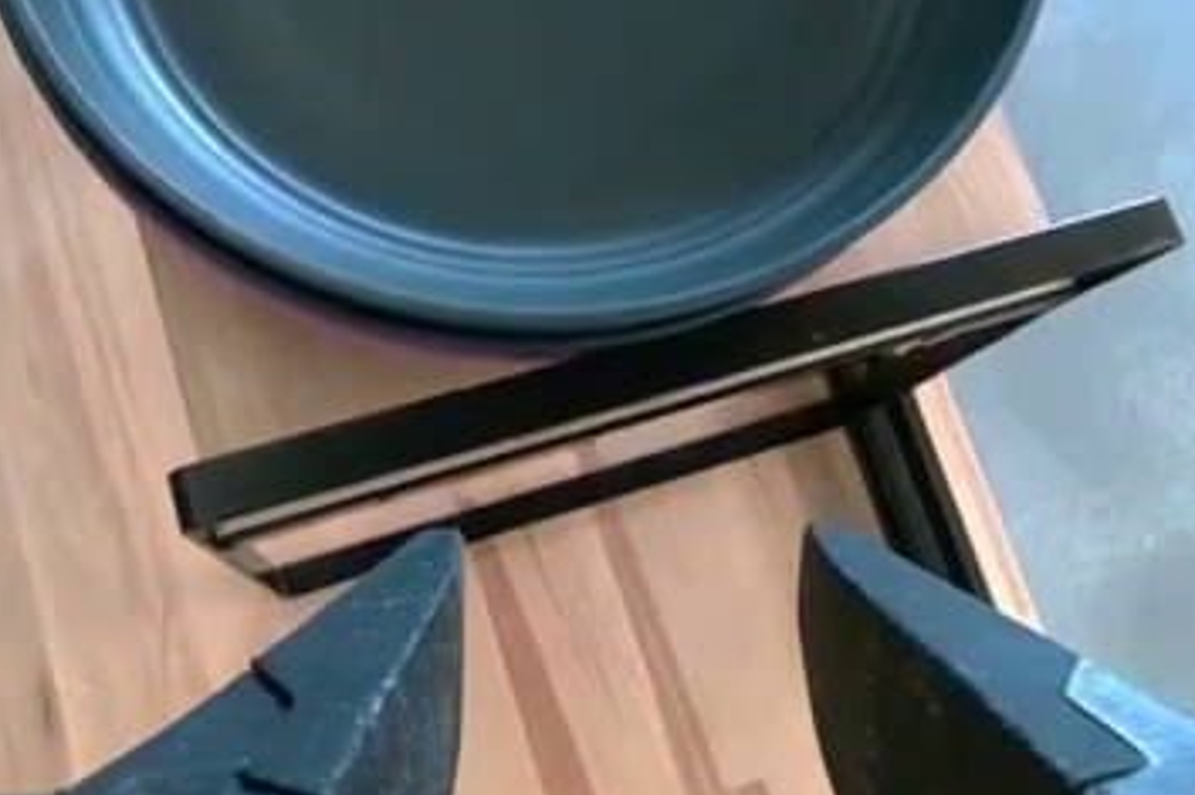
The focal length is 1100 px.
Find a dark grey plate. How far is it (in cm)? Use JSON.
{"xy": [516, 11], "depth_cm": 21.0}
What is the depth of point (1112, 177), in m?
1.43
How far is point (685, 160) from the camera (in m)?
0.20
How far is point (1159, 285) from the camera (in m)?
1.40
